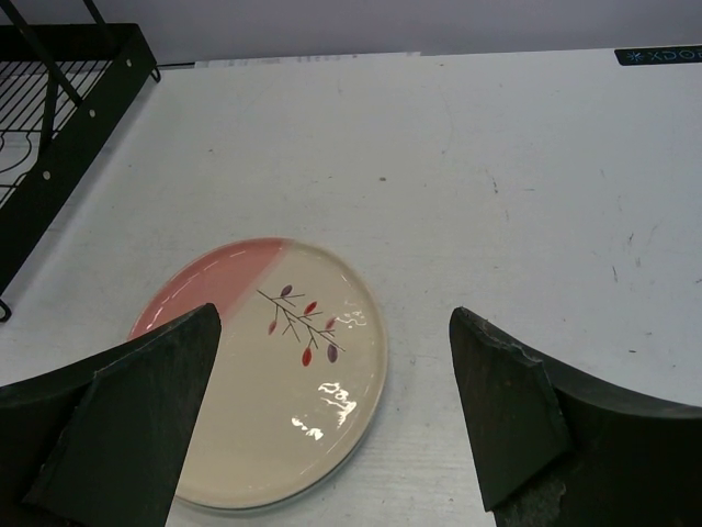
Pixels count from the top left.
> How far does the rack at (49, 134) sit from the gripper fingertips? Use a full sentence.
The Euclidean distance from the gripper fingertips to the rack at (49, 134) is 17.5 inches.
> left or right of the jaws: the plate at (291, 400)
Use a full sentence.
In the photo, the plate at (291, 400) is found to the left of the gripper.
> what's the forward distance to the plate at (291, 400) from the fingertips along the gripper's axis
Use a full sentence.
The along-axis distance from the fingertips to the plate at (291, 400) works out to 1.7 inches.
